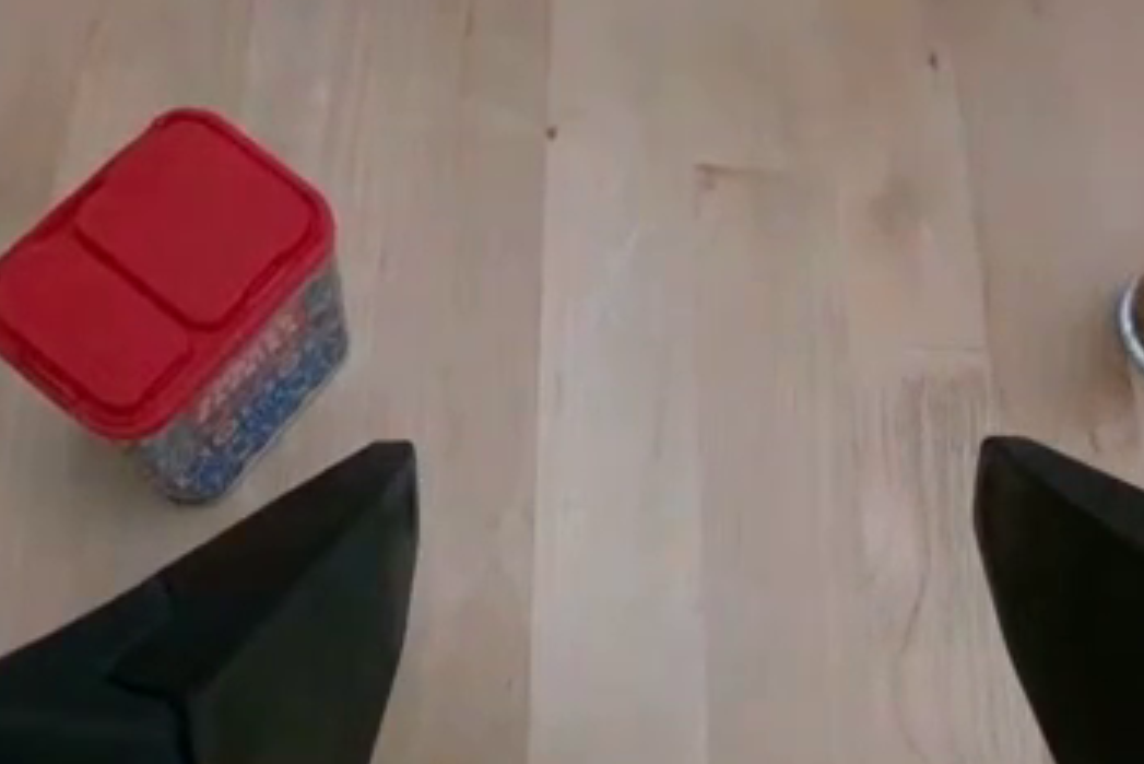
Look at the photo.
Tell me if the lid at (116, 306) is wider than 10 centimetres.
Nope

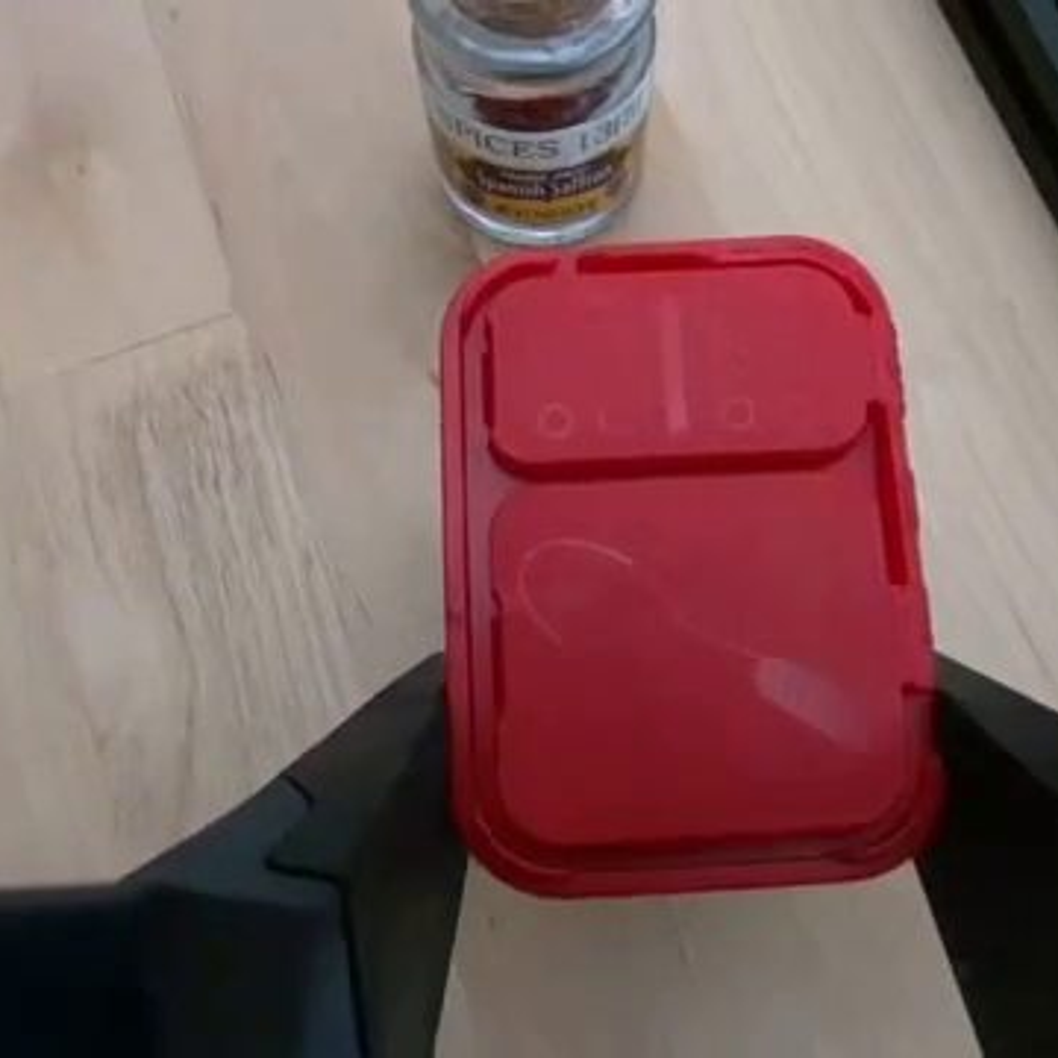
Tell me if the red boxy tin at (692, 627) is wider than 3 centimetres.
Yep

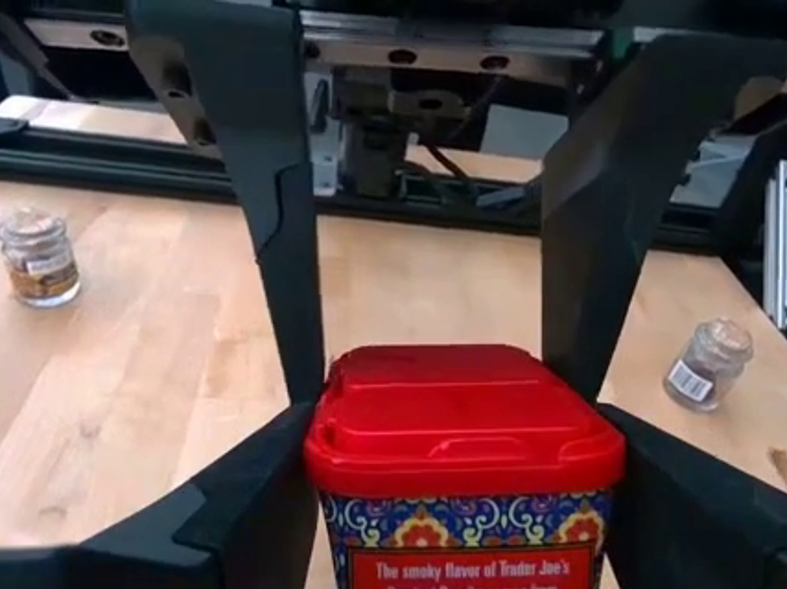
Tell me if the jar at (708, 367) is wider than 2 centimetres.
Yep

